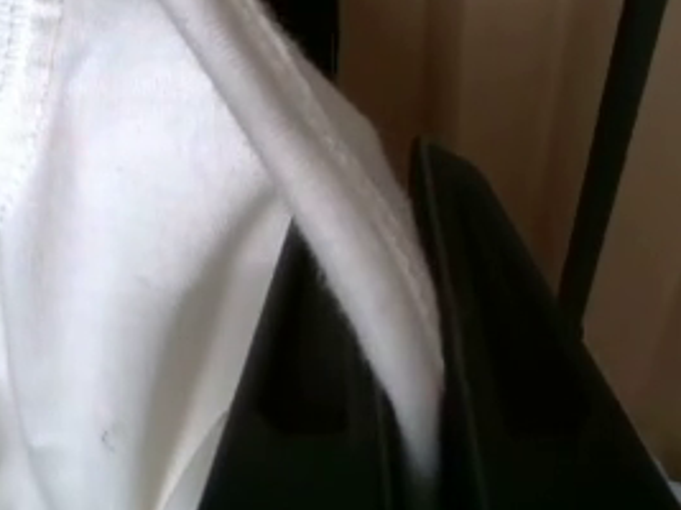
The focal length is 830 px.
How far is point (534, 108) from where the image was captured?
102.7 centimetres

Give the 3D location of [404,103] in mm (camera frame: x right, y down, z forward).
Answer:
(86, -209, 1114)

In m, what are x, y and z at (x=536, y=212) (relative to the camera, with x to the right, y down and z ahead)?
(0.268, -0.059, 1.128)

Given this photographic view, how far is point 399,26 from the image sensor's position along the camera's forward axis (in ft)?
3.355

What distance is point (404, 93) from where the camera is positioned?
1.102 meters

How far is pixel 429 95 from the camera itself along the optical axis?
1.089 m

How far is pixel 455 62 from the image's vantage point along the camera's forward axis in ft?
3.373

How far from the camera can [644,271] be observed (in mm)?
1134

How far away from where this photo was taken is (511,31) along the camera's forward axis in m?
0.961

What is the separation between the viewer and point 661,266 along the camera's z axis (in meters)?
1.113

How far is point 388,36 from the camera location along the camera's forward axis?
3.417 feet

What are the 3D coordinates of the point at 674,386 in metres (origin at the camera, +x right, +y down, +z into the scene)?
(0.511, 0.200, 1.272)
